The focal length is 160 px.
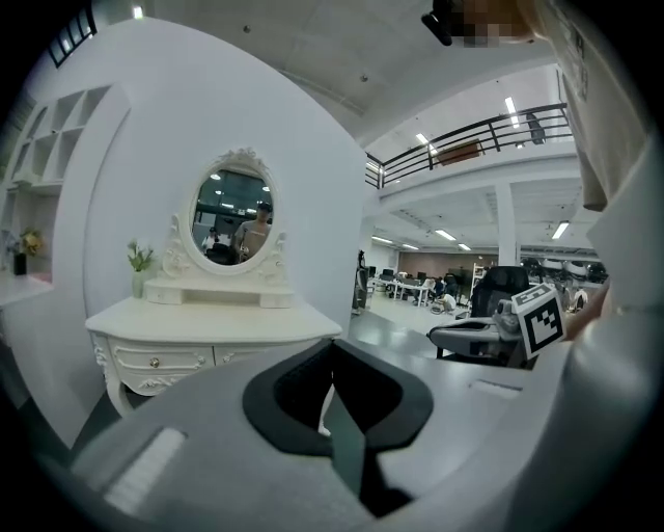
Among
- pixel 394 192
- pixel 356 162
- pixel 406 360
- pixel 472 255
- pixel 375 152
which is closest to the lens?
pixel 406 360

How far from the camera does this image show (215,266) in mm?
706

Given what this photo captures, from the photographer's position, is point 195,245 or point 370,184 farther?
point 370,184

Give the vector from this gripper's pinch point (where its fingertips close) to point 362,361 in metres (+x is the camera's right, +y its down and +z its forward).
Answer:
(0.008, -0.002, -0.036)

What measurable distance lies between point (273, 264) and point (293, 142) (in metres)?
0.825

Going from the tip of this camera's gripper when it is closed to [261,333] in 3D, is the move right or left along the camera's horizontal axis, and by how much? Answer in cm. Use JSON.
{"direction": "left", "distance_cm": 26.4}

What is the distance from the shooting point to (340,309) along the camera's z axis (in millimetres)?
1191

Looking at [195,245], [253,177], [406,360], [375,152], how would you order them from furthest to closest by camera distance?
[375,152], [253,177], [195,245], [406,360]

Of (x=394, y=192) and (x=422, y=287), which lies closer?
(x=394, y=192)

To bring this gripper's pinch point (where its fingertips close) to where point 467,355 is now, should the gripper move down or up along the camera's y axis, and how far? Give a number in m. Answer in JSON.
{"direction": "down", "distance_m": 0.070}

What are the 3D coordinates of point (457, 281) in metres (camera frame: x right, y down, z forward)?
(4.984, 0.697, 5.283)

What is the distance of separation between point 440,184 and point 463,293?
5017mm

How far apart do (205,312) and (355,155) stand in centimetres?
151.1

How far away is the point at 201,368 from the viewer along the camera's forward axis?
387mm

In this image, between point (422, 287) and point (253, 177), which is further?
point (422, 287)

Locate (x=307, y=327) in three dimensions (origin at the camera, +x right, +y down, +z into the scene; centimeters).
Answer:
(-10.4, 27.1, 63.0)

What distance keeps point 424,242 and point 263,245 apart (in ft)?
17.821

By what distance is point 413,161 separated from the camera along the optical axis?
9.971 ft

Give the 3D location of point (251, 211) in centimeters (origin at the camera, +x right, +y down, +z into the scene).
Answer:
(-47.2, -30.6, 83.5)

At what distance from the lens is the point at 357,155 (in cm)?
120.4

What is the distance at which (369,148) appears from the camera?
3889 mm

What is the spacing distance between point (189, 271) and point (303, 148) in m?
1.039

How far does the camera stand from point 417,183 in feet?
8.931

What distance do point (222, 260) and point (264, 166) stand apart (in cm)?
58.2

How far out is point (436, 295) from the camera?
539.5 centimetres

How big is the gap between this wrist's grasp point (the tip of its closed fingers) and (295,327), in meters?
0.571

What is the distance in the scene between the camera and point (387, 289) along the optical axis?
5.594 metres
